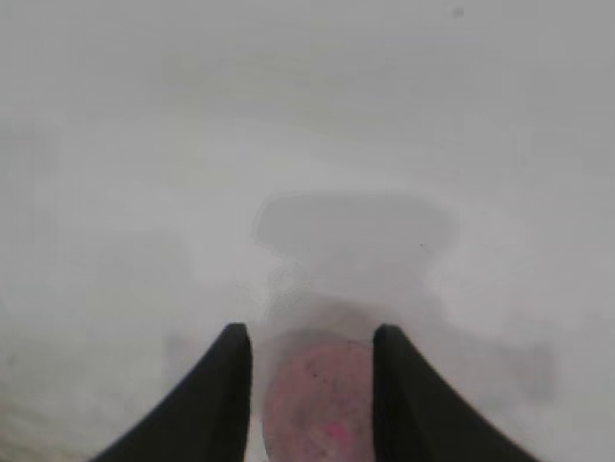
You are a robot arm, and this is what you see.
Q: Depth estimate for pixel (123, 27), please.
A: ~30.9 centimeters
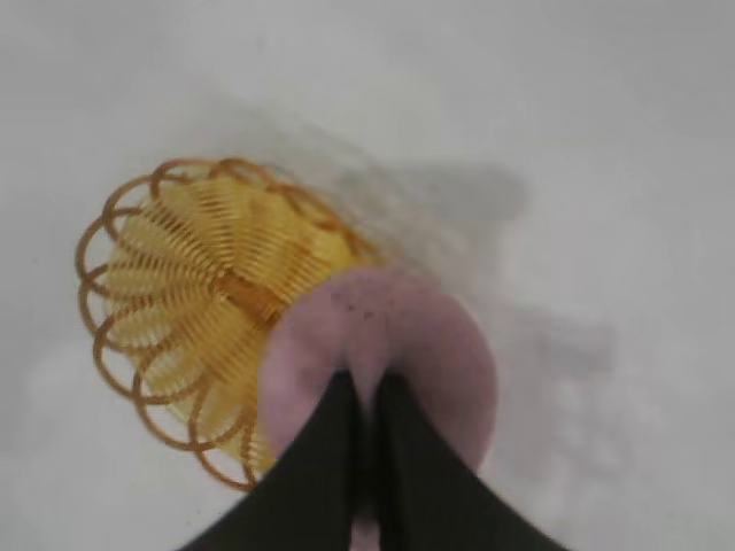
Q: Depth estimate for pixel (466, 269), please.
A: ~28.2 centimeters
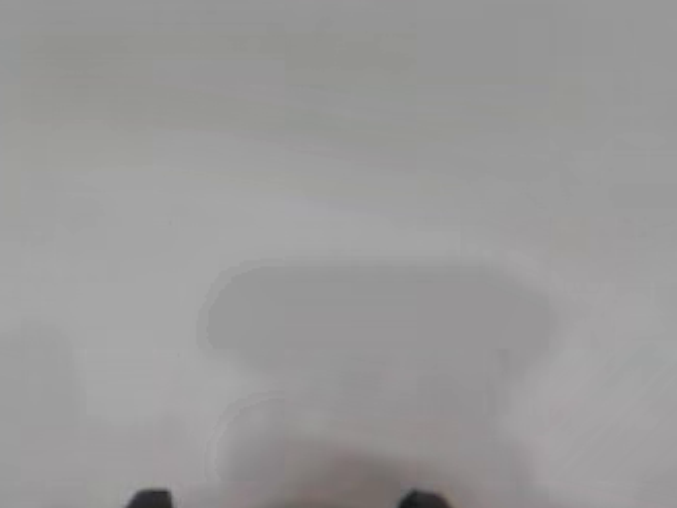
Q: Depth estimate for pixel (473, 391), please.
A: ~27.8 centimeters
